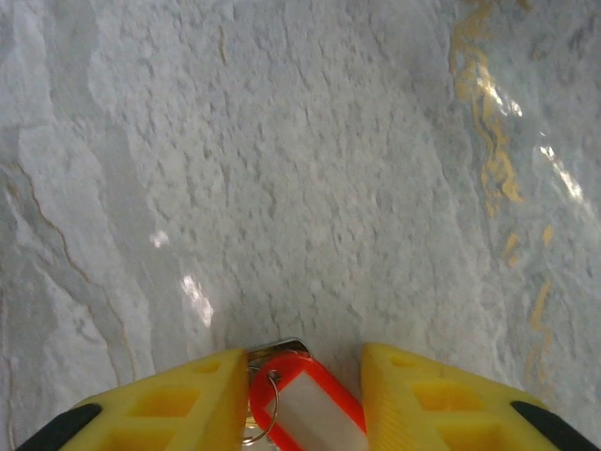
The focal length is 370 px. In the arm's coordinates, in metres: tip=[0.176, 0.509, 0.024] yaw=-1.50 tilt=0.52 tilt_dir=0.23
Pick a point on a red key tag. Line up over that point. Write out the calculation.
Red key tag: at (317, 415)
Spot straight below the gripper: (306, 363)
Offset right in the picture ≈ 0.002 m
Offset up in the picture ≈ -0.014 m
Picture right, in the arm's axes = (cos(yaw), sin(yaw)) = (cos(-1.50), sin(-1.50)) = (0.071, -0.997)
Picture up, in the arm's axes = (-sin(yaw), cos(yaw)) = (0.997, 0.071)
Move = offset right × picture right + offset up × picture up = 0.002 × (0.071, -0.997) + (-0.014) × (0.997, 0.071) = (-0.014, -0.003) m
New position = tip + move = (0.176, 0.509) + (-0.014, -0.003) = (0.162, 0.506) m
Distance to move = √((-0.014)² + (-0.003)²) = 0.014 m
Lined up to begin with (within 0.02 m)? 0.014 < 0.02, so yes
